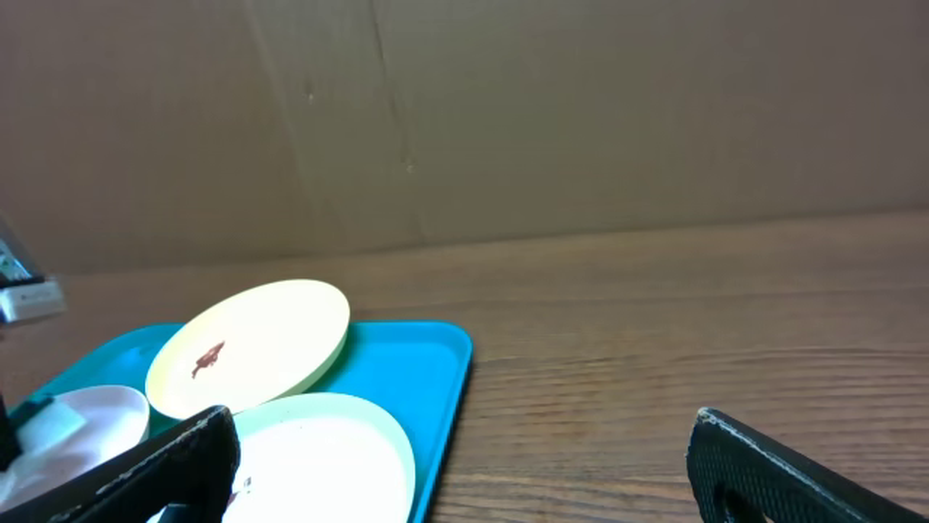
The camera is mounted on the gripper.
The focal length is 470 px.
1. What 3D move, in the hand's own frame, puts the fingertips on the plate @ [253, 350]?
8.2 inches left, 8.0 inches down, 12.3 inches forward.
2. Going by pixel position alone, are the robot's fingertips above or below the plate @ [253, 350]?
Below.
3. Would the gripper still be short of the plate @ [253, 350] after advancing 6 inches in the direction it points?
yes
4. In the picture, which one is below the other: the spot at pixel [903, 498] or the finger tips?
The spot at pixel [903, 498].
